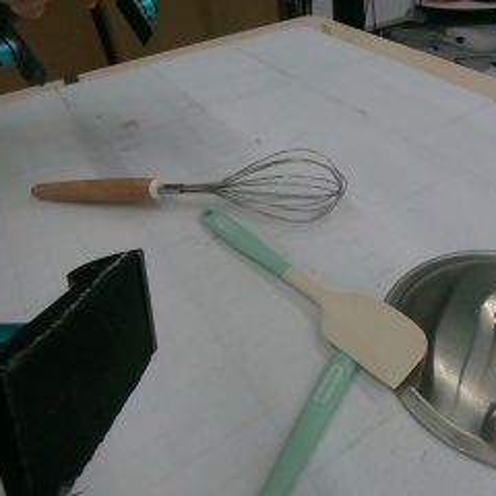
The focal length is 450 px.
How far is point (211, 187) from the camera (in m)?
0.372
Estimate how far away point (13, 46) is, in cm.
29.5
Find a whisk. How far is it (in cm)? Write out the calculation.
Pixel: (290, 187)
Edge pixels: (36, 184), (346, 184)
Apparent span = 346 - 36 = 310 px
Real span ≈ 26.8 cm
Depth = focal length * real span / apparent span = 450 * 26.8 / 310 = 38.9 cm
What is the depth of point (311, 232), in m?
0.337
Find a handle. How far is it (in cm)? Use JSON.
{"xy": [335, 377], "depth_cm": 23.7}
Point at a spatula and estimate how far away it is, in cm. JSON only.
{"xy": [368, 329], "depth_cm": 25.3}
